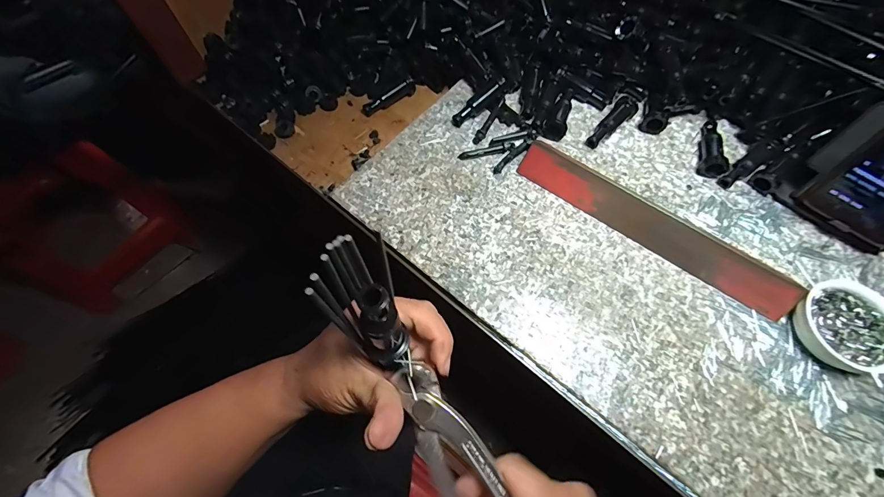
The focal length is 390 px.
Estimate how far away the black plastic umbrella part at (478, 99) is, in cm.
41.5
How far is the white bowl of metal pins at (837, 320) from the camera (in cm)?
31.2
